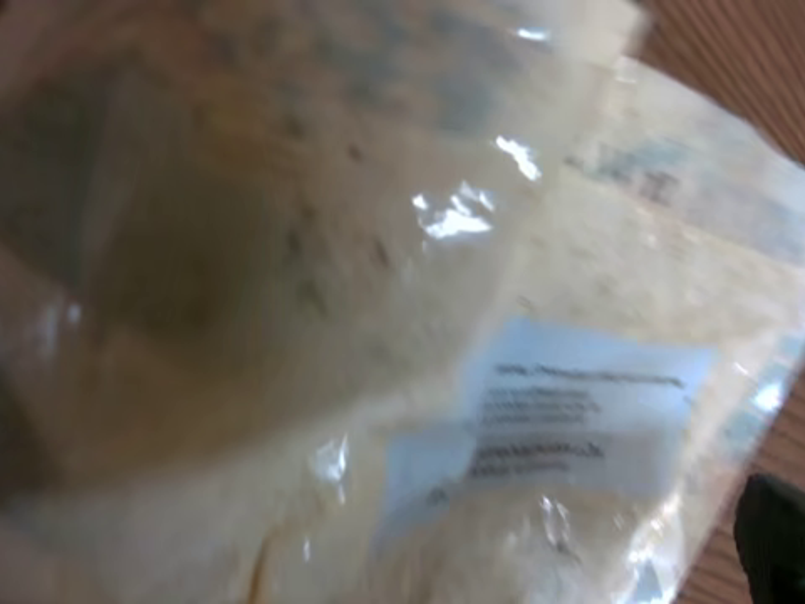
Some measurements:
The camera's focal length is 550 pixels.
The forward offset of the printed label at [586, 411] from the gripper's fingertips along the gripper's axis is 6.8 centimetres.
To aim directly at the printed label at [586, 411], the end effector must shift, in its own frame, down.
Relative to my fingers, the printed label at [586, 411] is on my right.
